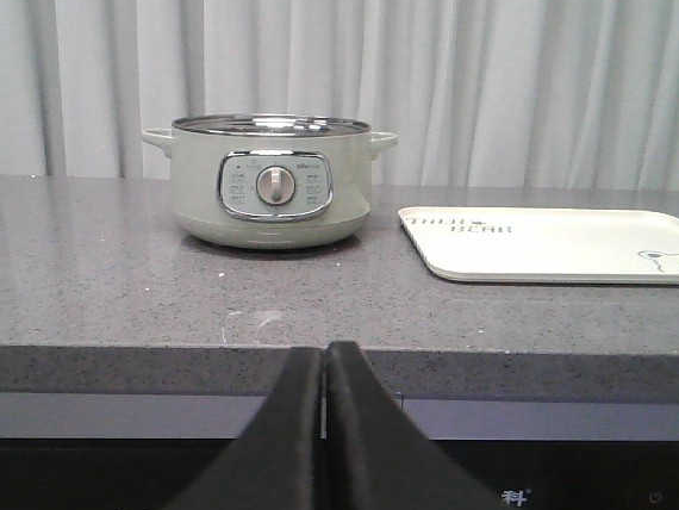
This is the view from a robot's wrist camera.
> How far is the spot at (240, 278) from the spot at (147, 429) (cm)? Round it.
17
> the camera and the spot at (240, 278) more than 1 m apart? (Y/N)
N.
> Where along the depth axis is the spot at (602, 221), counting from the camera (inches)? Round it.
32
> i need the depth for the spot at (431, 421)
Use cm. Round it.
49
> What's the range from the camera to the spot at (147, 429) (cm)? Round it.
47
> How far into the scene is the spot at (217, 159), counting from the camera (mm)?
606
